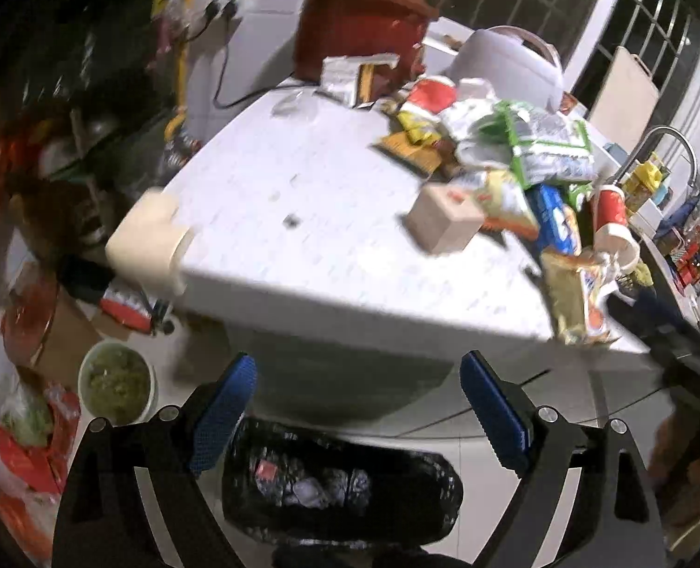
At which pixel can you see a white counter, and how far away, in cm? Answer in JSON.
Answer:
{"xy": [288, 211], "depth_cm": 17.6}

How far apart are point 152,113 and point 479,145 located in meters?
0.688

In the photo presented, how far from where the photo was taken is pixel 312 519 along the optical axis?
535 millimetres

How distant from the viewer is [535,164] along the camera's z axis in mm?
188

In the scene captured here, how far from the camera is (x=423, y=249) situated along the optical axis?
18.6 centimetres

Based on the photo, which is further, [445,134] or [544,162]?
[445,134]

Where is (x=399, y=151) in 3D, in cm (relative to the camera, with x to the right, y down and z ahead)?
(4.5, -12.4, 24.5)

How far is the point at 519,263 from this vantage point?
8.24 inches

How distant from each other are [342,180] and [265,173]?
0.196 feet

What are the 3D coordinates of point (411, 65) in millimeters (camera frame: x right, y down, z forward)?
(91, -332, 335)

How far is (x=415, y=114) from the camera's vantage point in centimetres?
28.7

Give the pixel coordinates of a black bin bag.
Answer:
[343, 490]

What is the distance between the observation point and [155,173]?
2.084 ft

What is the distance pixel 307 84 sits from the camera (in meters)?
0.352

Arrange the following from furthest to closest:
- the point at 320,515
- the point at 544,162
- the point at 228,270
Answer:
1. the point at 320,515
2. the point at 544,162
3. the point at 228,270

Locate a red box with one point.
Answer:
[264, 468]

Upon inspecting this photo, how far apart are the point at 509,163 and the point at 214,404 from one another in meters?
0.254

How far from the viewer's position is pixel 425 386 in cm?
32.9

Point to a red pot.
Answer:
[357, 21]

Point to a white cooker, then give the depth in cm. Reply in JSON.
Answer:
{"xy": [511, 62], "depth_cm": 28.4}

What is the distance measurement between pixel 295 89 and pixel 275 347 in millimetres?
343

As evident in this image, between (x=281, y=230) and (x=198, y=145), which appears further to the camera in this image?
(x=198, y=145)
